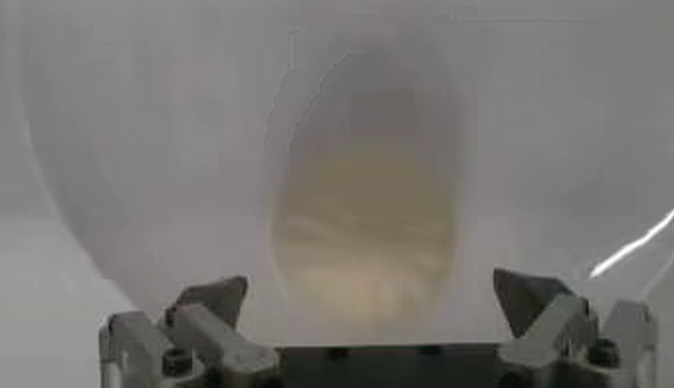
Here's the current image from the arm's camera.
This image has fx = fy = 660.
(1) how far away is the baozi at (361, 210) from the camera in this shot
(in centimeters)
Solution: 28.9 centimetres
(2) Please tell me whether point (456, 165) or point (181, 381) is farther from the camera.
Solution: Point (456, 165)
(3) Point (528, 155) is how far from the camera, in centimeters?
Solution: 30.7 centimetres
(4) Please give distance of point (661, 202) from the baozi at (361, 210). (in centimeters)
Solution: 14.6 centimetres
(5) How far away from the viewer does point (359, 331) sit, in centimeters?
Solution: 29.9 centimetres
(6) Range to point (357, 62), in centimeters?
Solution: 29.3 centimetres
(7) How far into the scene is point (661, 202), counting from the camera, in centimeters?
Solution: 30.9 centimetres
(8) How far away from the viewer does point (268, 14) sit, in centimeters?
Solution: 28.6 centimetres
